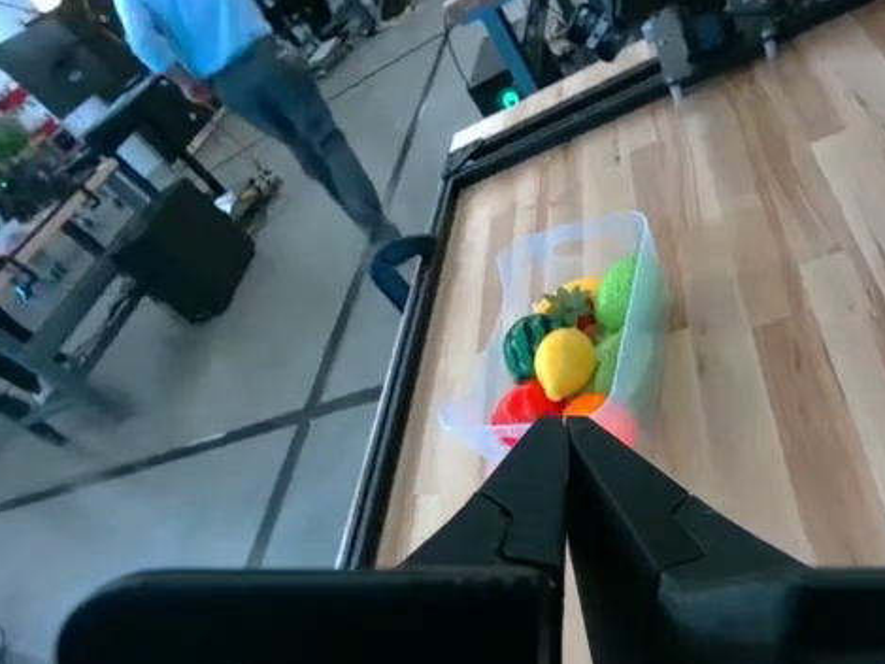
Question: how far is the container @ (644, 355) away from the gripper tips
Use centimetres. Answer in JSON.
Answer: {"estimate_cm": 32.9}

